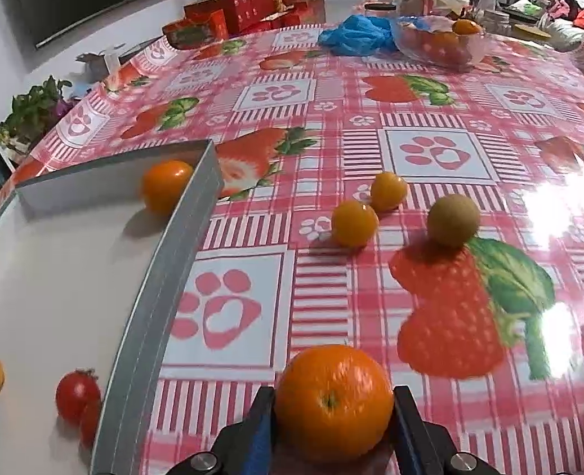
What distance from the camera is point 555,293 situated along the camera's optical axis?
0.135m

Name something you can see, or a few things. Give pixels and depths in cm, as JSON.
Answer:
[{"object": "small orange fruit", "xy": [166, 185], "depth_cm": 19.4}, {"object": "brown round kiwi-like fruit", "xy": [453, 220], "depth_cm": 15.3}, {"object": "round orange mandarin", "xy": [334, 410], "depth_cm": 9.2}, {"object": "white shallow tray", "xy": [145, 316], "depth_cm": 13.2}, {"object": "desk", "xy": [444, 158], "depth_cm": 21.9}]

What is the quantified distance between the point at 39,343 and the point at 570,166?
0.387m

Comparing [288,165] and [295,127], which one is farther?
[295,127]

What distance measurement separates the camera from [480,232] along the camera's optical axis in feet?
0.554

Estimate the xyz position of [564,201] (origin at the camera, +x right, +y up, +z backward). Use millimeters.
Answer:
(176, 34, -178)

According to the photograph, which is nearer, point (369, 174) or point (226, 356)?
point (226, 356)

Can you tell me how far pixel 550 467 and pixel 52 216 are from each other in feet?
1.207

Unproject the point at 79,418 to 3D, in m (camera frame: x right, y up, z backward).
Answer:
(-0.095, -0.070, -0.114)

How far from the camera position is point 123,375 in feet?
0.367

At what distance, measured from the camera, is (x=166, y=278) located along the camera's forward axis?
15.3 cm

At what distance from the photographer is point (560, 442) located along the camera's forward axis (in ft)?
0.289

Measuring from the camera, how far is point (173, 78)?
1.500 ft

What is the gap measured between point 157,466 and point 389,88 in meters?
0.344

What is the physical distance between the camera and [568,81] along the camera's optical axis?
0.342m

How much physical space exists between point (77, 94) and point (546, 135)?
2.016 m

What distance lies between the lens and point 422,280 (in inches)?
6.06

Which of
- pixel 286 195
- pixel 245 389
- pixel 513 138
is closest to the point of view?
pixel 245 389
